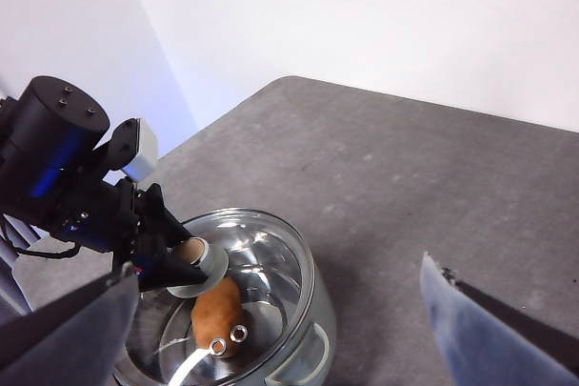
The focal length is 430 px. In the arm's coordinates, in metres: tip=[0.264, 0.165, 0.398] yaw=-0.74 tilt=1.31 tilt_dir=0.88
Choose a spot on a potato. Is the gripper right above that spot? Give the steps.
Potato: pixel (214, 313)
Going straight down, the gripper lands: below the picture
Offset right in the picture ≈ -0.124 m
Offset up in the picture ≈ 0.205 m
Picture right, in the arm's axes = (cos(yaw), sin(yaw)) = (cos(-0.74), sin(-0.74)) = (0.738, -0.674)
Picture up, in the arm's axes = (-sin(yaw), cos(yaw)) = (0.674, 0.738)
Move = offset right * picture right + offset up * picture up = -0.124 * (0.738, -0.674) + 0.205 * (0.674, 0.738) = (0.047, 0.235) m
Target = tip + move = (0.264, 0.165) + (0.047, 0.235) = (0.311, 0.400) m
Length of the move = sqrt(0.047^2 + 0.235^2) = 0.240 m
Lined up (within 0.02 m)? 0.240 >= 0.02, so no
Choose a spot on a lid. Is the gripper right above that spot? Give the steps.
Lid: pixel (269, 269)
Going straight down, the gripper lands: below the picture
Offset right in the picture ≈ -0.072 m
Offset up in the picture ≈ 0.295 m
Picture right, in the arm's axes = (cos(yaw), sin(yaw)) = (cos(-0.74), sin(-0.74)) = (0.738, -0.674)
Picture up, in the arm's axes = (-sin(yaw), cos(yaw)) = (0.674, 0.738)
Move = offset right * picture right + offset up * picture up = -0.072 * (0.738, -0.674) + 0.295 * (0.674, 0.738) = (0.146, 0.266) m
Target = tip + move = (0.264, 0.165) + (0.146, 0.266) = (0.410, 0.431) m
Length of the move = sqrt(0.146^2 + 0.266^2) = 0.303 m
Lined up (within 0.02 m)? 0.303 >= 0.02, so no
